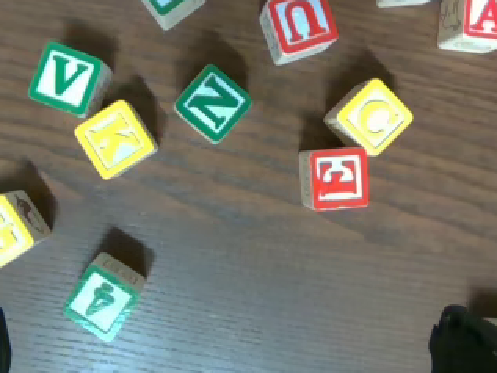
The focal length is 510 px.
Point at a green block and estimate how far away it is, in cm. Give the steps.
Position in the image: (215, 101)
Endpoints: (191, 85), (236, 124)
Size in pixels = √((236 − 191)² + (124 − 85)²) = 60 px
Real size ≈ 3.0 cm
Distance = focal length × real size ÷ size in pixels = 510 × 3.0 ÷ 60 = 25.5 cm
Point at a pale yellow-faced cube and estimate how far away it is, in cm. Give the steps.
Position in the image: (113, 137)
Endpoints: (89, 156), (141, 123)
Size in pixels = √((141 − 89)² + (156 − 123)²) = 62 px
Real size ≈ 3.0 cm
Distance = focal length × real size ÷ size in pixels = 510 × 3.0 ÷ 62 = 24.7 cm
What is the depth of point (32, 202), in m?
0.279
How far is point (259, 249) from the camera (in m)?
0.287
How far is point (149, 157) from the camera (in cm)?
28.5
